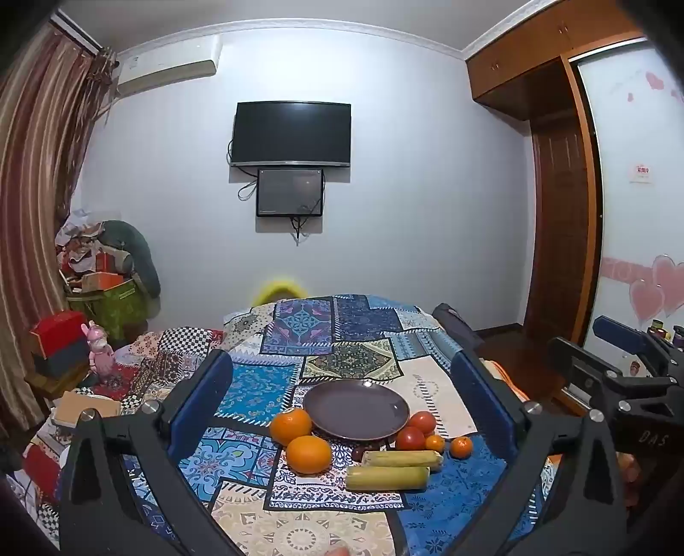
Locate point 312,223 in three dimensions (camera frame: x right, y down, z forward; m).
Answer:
(-0.189, -0.320, 1.594)

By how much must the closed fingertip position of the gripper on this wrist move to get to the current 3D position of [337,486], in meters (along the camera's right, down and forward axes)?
(-0.007, 0.237, 0.128)

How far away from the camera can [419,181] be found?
1667mm

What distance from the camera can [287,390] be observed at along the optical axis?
49.2cm

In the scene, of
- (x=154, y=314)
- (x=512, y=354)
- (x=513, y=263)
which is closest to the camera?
(x=154, y=314)

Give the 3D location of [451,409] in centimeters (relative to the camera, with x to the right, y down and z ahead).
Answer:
(20.5, 25.3, 42.0)

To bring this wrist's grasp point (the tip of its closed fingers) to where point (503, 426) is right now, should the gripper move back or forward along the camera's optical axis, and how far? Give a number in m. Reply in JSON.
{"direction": "back", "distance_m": 0.065}

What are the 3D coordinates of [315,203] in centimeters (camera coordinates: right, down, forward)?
(-16.2, -42.6, 150.1)

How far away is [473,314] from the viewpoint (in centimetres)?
197.5

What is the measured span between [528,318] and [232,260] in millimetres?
2481

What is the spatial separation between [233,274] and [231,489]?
4.820 feet

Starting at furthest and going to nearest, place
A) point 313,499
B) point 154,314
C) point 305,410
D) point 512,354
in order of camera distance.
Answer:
point 512,354 > point 154,314 > point 305,410 > point 313,499

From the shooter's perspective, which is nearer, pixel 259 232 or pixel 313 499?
pixel 313 499

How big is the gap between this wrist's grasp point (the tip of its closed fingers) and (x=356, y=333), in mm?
654

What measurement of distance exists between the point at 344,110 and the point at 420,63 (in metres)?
0.856

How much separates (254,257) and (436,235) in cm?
124.3

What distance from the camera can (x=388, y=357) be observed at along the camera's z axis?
66.3 cm

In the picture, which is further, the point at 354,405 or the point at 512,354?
the point at 512,354

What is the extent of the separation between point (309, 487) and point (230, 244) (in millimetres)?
1502

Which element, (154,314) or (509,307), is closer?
(154,314)

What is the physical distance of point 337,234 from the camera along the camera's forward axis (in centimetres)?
163.5

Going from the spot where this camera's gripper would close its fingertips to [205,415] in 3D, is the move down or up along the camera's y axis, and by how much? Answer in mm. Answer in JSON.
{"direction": "down", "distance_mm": 20}

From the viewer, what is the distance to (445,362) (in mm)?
584

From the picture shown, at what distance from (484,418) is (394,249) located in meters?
1.689

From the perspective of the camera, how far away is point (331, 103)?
139.6 centimetres

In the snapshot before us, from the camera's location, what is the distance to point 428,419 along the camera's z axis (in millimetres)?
371

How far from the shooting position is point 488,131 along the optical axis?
5.559ft
